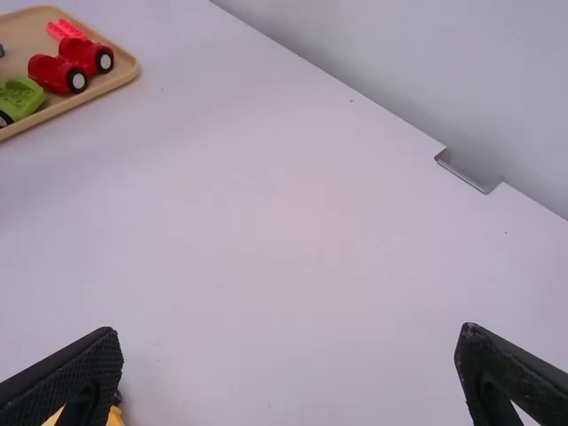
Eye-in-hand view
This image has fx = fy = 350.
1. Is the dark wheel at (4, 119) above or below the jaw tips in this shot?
above
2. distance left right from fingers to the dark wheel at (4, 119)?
29.8 centimeters to the left
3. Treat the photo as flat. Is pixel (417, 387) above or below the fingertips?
below
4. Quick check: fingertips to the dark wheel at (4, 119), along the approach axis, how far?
30.1 centimeters
